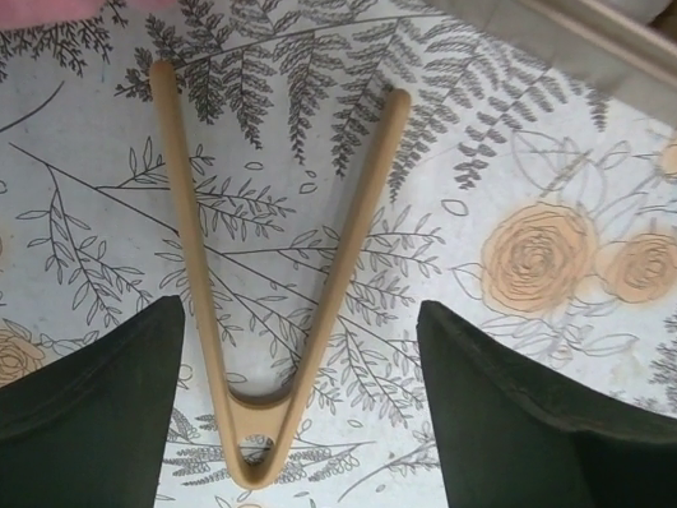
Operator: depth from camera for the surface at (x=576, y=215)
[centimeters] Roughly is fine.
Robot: 18 centimeters
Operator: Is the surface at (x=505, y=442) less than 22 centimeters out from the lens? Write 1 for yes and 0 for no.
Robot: 1
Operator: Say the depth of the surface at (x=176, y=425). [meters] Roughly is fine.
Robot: 0.18 meters
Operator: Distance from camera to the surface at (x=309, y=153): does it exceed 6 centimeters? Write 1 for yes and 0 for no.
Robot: 1
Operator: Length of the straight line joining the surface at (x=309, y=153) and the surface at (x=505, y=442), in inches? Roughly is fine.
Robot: 4 inches
